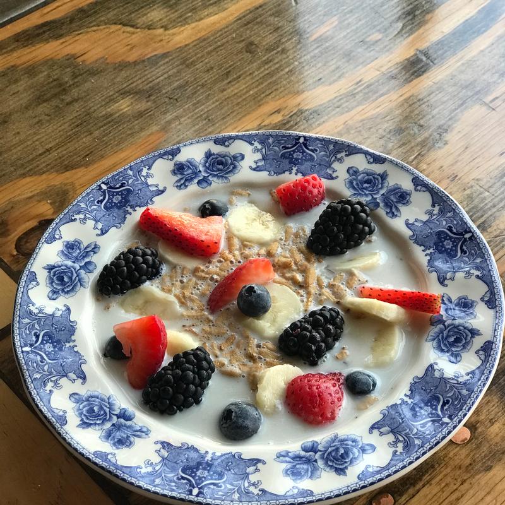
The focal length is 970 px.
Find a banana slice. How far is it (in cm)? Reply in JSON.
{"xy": [375, 309], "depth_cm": 40.1}
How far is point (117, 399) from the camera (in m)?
0.381
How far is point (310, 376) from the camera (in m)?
0.382
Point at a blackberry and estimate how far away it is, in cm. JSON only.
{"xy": [179, 382], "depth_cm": 37.4}
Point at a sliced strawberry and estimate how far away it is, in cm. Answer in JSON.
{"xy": [185, 230], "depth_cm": 42.8}
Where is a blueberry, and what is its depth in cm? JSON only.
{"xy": [240, 420], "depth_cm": 37.0}
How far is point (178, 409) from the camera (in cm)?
37.8
